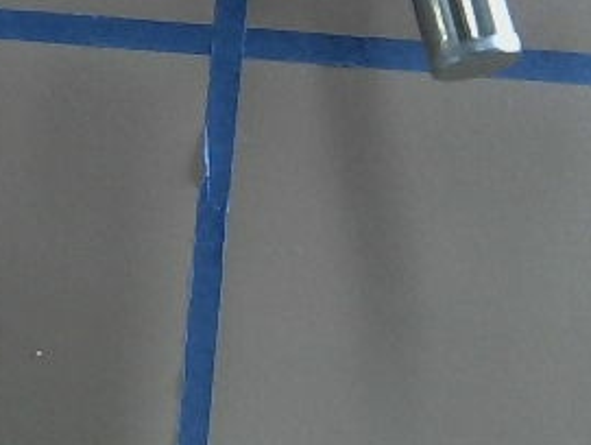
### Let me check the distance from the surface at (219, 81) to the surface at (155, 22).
It comes to 28 mm.

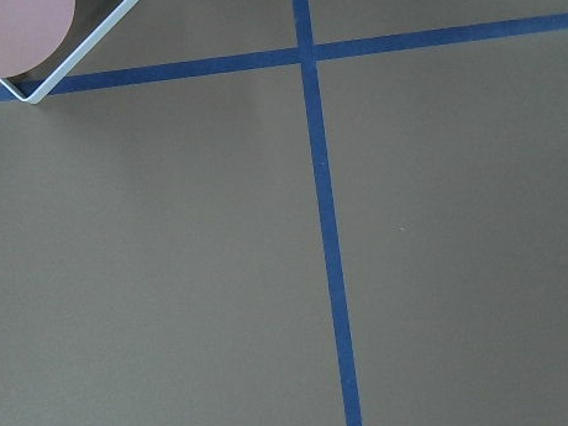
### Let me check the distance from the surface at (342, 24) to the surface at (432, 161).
It comes to 101 mm.

